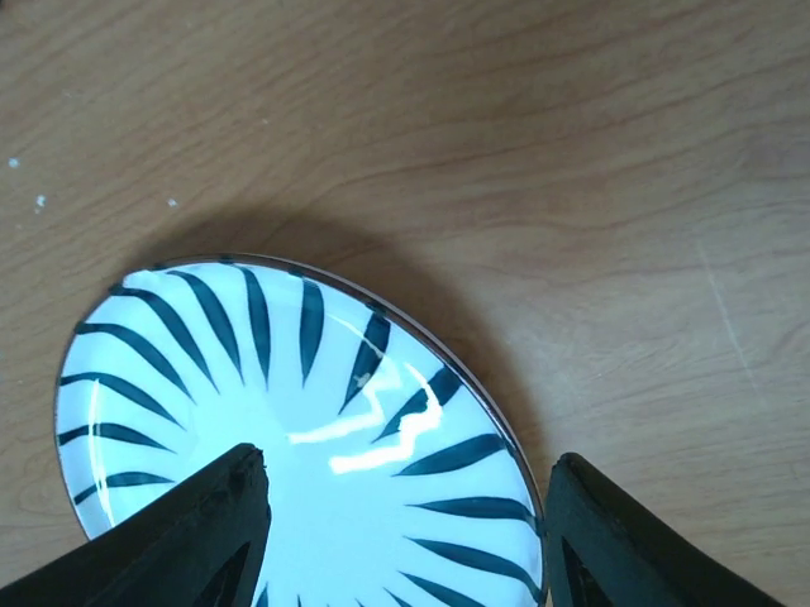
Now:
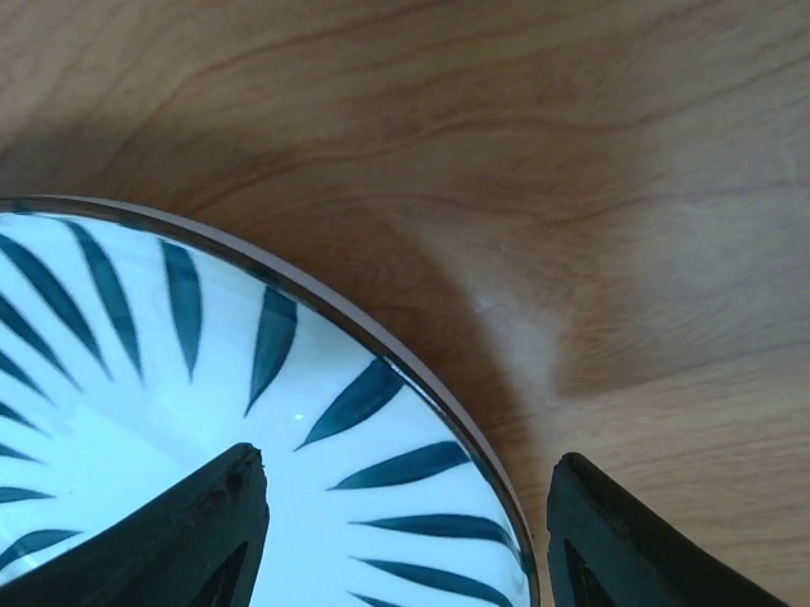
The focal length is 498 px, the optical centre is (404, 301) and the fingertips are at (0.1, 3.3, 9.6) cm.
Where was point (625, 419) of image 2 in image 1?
[612, 425]
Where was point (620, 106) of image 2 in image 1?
[600, 216]
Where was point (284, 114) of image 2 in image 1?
[391, 211]
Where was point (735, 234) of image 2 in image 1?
[675, 296]
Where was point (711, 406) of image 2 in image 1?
[672, 417]
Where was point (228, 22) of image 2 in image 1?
[364, 157]
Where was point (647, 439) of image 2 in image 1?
[629, 442]
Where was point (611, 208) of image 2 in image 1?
[596, 277]
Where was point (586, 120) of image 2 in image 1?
[578, 224]
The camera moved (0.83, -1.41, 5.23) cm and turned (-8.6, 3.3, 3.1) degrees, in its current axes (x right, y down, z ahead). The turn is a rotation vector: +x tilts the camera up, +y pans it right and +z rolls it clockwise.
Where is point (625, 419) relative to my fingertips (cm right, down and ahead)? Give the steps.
In image 1: (612, 425)
Lens distortion: small
With the camera's turn undone = (612, 425) rotated by (8.6, -3.3, -3.1) degrees = (579, 336)
Parallax in y = 336 - 419 = -83 px
Pixels from centre = 336 - 301 = 35 px
Depth = (focal length * move down - pixels from centre * move ahead) / parallax = (498 * (-1.41) - 35 * 5.23) / (-83) = (-702.18 - 183.05) / (-83) = -885.23 / (-83) = 10.7 cm
Right of the camera = (x - centre x) * depth / focal length = (625 - 404) * 10.7 / 498 = 4.7 cm
Down from the camera = (y - centre y) * depth / focal length = (419 - 301) * 10.7 / 498 = 2.5 cm
Offset = (right, down, depth) - fingertips = (4.7, 2.5, 10.7) - (0.1, 3.3, 9.6) = (4.6, -0.8, 1.1) cm
Between the fingers? maybe
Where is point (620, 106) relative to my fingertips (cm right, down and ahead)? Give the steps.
In image 1: (600, 216)
Lens distortion: small
With the camera's turn undone = (600, 216) rotated by (8.6, -3.3, -3.1) degrees = (568, 129)
Parallax in x = 568 - 620 = -52 px
Pixels from centre = 568 - 404 = 164 px
Depth = (focal length * move right - pixels from centre * move ahead) / parallax = (498 * 0.83 - 164 * 5.23) / (-52) = (413.34 - 857.72) / (-52) = -444.38 / (-52) = 8.5 cm
Right of the camera = (x - centre x) * depth / focal length = (620 - 404) * 8.5 / 498 = 3.7 cm
Down from the camera = (y - centre y) * depth / focal length = (106 - 301) * 8.5 / 498 = -3.3 cm
Offset = (right, down, depth) - fingertips = (3.7, -3.3, 8.5) - (0.1, 3.3, 9.6) = (3.6, -6.6, -1.1) cm
Between the fingers? no
